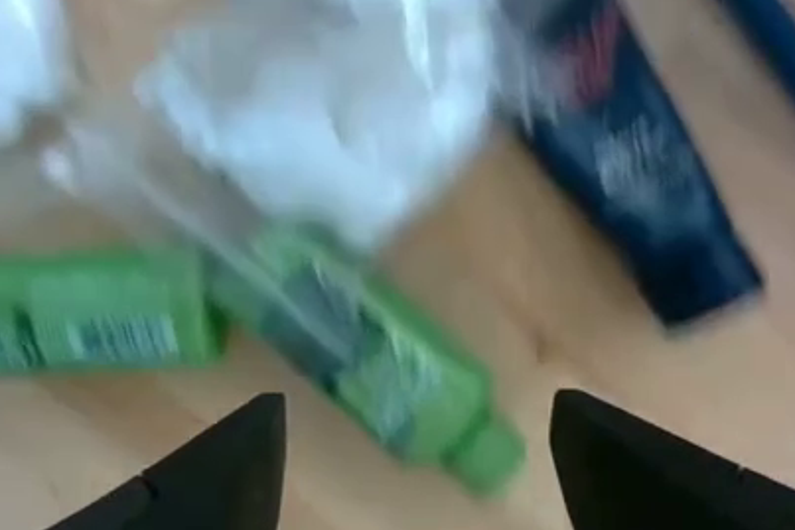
From the wrist camera, does the dark stick at (632,144) show up left or right of the gripper? I'm going with right.
Would the dark stick at (632,144) remain out ahead of the end effector after it moves 200 mm forward? (yes/no) no
What up/down adjustment of the end effector, in its own frame, centers it on the dark stick at (632,144)? No need to be exact. Jog 40 mm up.
